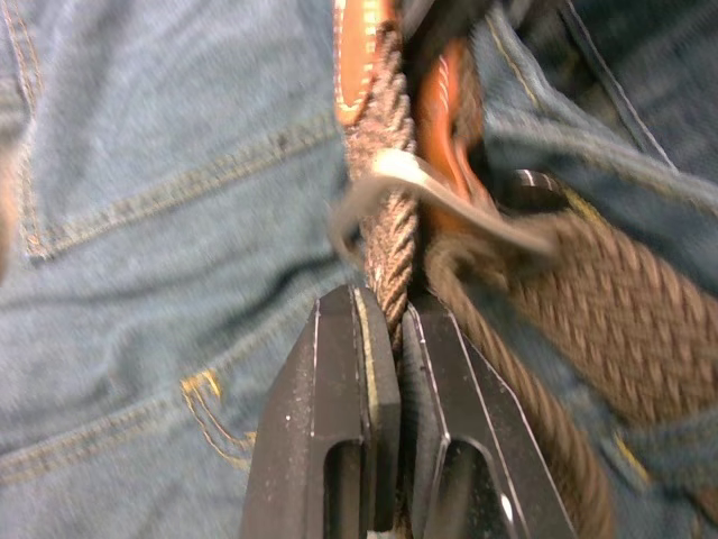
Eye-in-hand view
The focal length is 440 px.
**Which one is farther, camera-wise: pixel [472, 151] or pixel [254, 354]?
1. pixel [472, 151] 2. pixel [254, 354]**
2.

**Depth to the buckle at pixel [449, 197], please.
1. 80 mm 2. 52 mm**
1.

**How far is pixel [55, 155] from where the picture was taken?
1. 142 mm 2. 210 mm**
2.

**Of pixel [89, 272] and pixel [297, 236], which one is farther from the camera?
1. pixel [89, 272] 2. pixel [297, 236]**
1.

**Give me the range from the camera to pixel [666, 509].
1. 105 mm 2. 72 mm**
1.

